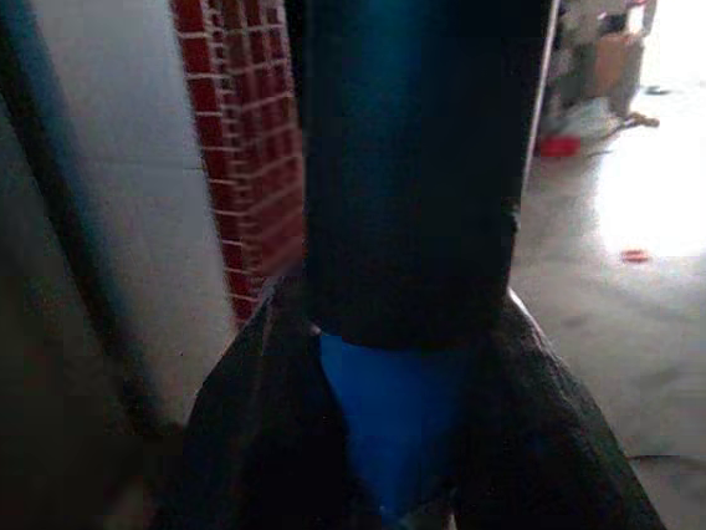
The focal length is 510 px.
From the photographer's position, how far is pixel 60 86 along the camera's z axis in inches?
31.08

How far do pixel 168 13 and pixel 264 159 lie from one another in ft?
0.752

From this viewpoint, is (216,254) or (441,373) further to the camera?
(216,254)

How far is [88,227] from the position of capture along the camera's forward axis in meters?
0.919

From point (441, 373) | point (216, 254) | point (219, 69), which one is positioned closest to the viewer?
point (441, 373)

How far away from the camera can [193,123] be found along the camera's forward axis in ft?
2.301

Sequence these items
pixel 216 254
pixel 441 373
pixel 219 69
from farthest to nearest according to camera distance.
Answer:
pixel 216 254, pixel 219 69, pixel 441 373

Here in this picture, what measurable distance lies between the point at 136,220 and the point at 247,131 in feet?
0.958

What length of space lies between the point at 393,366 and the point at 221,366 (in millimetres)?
23

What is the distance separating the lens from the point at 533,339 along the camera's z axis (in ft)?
0.225

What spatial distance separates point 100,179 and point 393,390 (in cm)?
92.0

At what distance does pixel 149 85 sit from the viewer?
27.75 inches

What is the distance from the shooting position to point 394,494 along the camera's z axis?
0.220 feet

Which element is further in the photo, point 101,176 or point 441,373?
point 101,176

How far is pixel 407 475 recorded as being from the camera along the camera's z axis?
0.217ft

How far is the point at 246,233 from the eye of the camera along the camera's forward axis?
74.7cm

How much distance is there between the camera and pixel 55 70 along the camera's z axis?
77.7 cm

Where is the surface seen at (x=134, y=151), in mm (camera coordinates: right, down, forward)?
(-344, -179, 783)

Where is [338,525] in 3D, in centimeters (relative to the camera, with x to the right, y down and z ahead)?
(-0.2, 3.4, 6.6)

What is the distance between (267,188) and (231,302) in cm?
20.0

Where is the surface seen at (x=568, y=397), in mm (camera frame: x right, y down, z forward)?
(27, 16, 64)

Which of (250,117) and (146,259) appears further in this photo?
(146,259)

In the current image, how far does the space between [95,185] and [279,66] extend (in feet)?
1.286
